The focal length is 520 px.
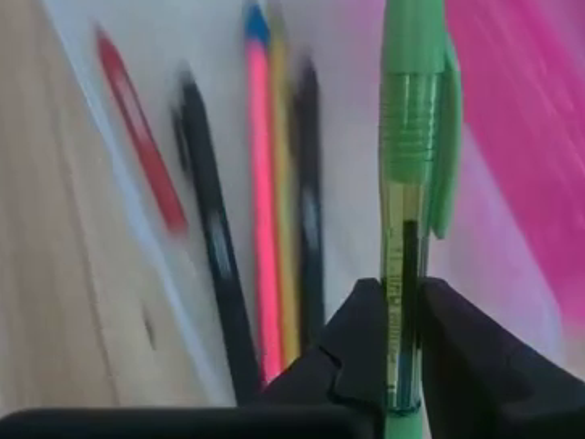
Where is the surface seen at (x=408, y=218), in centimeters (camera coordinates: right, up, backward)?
(2.1, 0.0, -9.2)

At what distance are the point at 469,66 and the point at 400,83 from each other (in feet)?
0.658

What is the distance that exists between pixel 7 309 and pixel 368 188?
14.5 centimetres

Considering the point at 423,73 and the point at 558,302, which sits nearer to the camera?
the point at 423,73

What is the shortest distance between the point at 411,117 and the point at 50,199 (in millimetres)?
158

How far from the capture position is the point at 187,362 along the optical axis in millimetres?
199

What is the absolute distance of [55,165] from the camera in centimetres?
20.7

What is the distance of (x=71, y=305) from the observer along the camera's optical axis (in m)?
0.195

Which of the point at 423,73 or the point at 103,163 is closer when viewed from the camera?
the point at 423,73

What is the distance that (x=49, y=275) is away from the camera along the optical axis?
196 millimetres

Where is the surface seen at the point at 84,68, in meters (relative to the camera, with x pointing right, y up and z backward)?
(-0.083, 0.061, -0.220)

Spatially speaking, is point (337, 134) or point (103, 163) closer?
point (103, 163)

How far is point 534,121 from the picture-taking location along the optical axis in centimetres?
26.8

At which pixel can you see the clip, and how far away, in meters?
[450, 139], 0.095 meters

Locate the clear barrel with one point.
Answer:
(403, 326)

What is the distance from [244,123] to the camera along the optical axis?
226 mm

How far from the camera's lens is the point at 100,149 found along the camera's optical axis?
0.212m

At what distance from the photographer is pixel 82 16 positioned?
8.88 inches

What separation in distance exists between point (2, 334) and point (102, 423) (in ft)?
0.574
